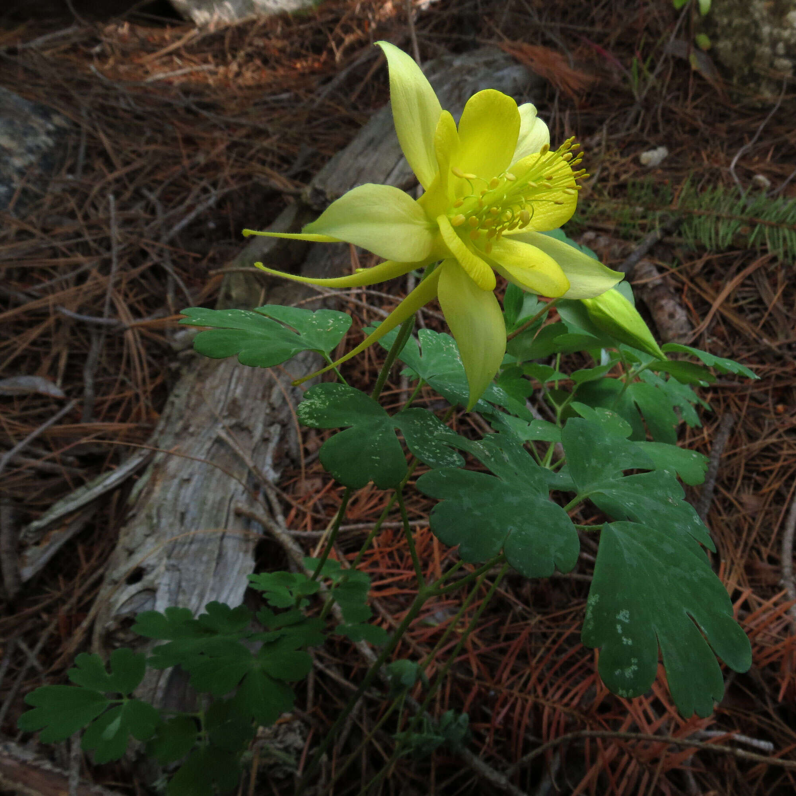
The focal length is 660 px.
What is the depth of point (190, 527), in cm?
23.2
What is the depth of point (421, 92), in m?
0.130
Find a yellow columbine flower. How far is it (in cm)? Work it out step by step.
Pixel: (463, 216)
Opposite edges: (396, 47), (495, 372)
Apparent size = √((495 - 396)² + (372 - 47)²) = 340 px
True size ≈ 6.7 cm
Distance = focal length × true size / apparent size = 660 × 6.7 / 340 = 13.0 cm
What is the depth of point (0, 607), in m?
0.226
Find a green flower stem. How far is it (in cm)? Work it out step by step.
Pixel: (366, 683)
Opposite edges: (296, 791), (430, 586)
Apparent size = √((430 - 296)² + (791 - 586)²) = 245 px
True size ≈ 6.0 cm
Distance = focal length × true size / apparent size = 660 × 6.0 / 245 = 16.2 cm
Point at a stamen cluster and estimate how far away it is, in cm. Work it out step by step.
Pixel: (516, 194)
Opposite edges: (453, 226), (581, 157)
Apparent size = √((581 - 453)² + (226 - 157)²) = 145 px
True size ≈ 2.9 cm
Distance = focal length × true size / apparent size = 660 × 2.9 / 145 = 13.2 cm
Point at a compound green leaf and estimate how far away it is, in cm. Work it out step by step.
Pixel: (660, 616)
Opposite edges: (605, 525), (712, 708)
Apparent size = √((712 - 605)² + (708 - 525)²) = 212 px
True size ≈ 3.8 cm
Distance = focal length × true size / apparent size = 660 × 3.8 / 212 = 11.8 cm
